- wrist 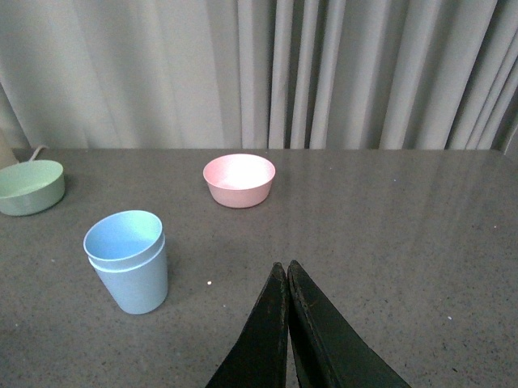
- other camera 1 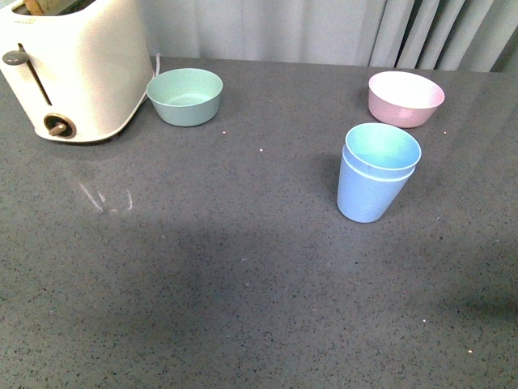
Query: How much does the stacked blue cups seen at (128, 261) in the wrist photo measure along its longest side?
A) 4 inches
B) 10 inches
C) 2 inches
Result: A
